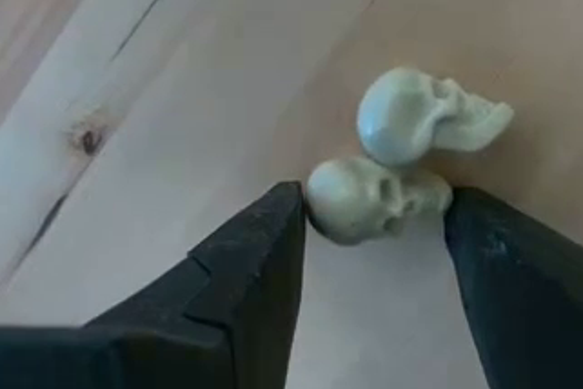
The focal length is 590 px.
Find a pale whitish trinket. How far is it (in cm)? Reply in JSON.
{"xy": [422, 115], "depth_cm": 9.4}
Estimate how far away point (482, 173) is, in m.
0.10
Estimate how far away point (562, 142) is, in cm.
9.9
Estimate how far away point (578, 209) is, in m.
0.10
